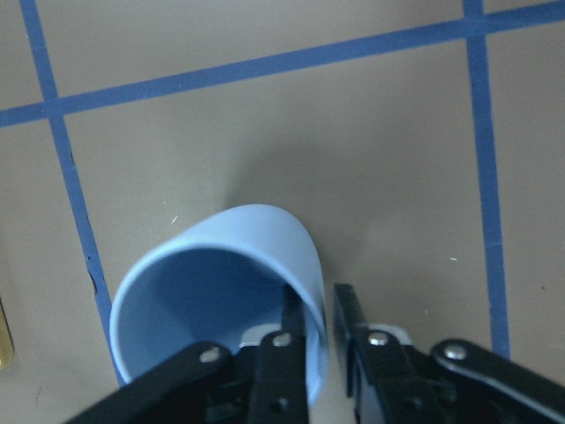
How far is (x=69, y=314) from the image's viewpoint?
10.68 inches

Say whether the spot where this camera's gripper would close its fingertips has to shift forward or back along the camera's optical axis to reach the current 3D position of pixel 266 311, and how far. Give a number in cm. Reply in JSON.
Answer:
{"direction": "forward", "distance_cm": 7.1}

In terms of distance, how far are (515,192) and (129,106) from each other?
221 millimetres

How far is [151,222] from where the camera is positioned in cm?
25.2

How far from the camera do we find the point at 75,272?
265 millimetres

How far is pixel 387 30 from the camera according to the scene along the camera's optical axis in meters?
0.21

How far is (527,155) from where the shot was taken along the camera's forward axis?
0.721ft

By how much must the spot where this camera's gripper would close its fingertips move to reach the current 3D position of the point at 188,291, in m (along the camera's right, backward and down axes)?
(-0.062, -0.046, 0.001)

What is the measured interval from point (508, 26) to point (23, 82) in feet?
0.89

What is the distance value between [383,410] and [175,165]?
195 mm

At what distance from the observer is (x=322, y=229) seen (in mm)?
241

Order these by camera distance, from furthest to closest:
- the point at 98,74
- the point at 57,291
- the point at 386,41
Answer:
1. the point at 57,291
2. the point at 98,74
3. the point at 386,41

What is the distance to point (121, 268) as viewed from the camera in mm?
261

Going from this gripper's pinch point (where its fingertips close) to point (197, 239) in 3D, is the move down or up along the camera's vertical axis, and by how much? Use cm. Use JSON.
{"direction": "up", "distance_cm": 2.8}

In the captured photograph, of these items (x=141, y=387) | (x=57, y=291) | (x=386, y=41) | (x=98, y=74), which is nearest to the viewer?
(x=141, y=387)

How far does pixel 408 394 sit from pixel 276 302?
0.520ft

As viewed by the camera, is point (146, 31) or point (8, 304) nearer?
point (146, 31)

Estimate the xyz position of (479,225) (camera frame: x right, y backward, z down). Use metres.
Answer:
(0.106, -0.230, 0.008)

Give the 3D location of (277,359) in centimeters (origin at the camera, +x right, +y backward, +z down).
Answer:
(-0.3, -10.4, 3.7)

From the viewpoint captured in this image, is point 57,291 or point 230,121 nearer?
point 230,121

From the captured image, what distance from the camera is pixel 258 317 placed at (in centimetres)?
22.5

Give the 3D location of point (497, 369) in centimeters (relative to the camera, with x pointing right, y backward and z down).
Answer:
(5.0, -9.8, 3.8)

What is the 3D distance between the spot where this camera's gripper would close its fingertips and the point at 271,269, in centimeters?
9.0

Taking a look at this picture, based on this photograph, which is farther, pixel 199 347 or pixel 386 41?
pixel 386 41

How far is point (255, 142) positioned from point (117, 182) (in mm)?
88

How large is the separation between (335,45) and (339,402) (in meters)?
0.21

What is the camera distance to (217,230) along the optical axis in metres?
0.17
